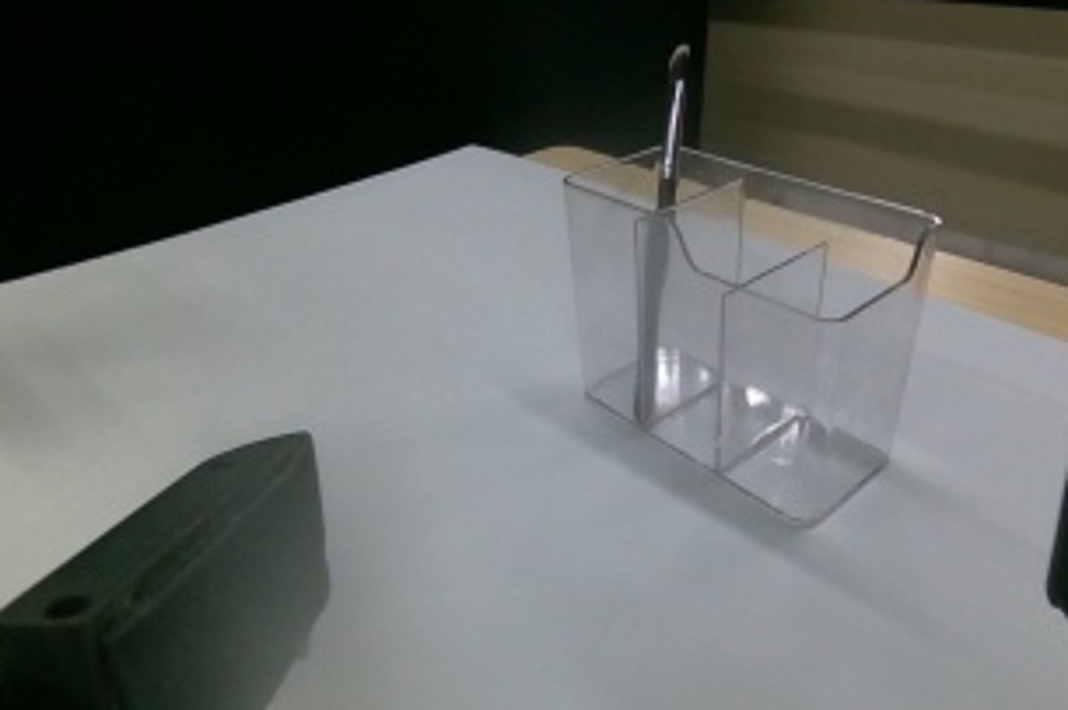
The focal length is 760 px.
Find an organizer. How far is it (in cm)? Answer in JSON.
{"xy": [747, 288], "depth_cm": 24.5}
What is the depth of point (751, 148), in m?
1.696
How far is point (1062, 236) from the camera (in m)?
1.339
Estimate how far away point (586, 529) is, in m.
0.279
